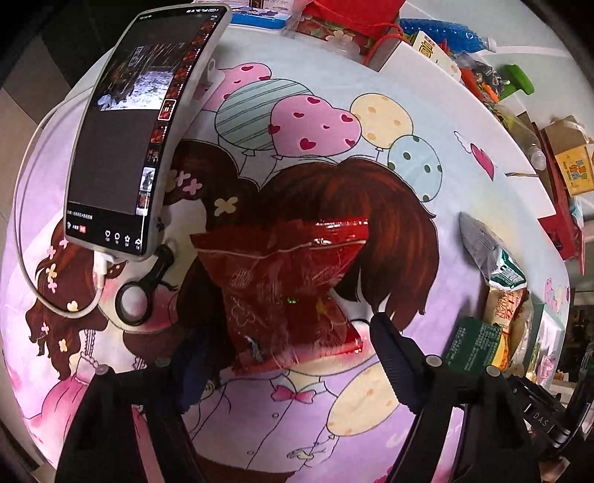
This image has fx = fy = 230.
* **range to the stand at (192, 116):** 4.7 inches
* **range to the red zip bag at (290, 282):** 3.5 inches
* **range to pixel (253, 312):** 3.6 inches
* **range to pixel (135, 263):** 4.1 inches
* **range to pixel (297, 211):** 5.0 inches
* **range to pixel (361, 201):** 5.4 inches
